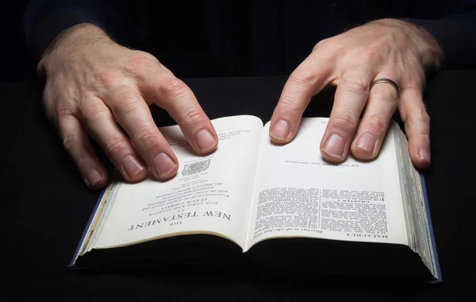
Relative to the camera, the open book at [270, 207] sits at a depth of 0.421m.
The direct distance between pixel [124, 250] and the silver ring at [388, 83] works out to 0.257m.
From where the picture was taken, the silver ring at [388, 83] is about 0.511m away.
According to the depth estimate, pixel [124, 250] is 0.417m from the camera.
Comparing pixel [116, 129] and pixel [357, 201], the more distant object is pixel [116, 129].
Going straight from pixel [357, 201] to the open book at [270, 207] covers 0.060m.
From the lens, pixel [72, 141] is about 0.511m away.
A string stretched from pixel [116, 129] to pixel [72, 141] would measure 0.045m.
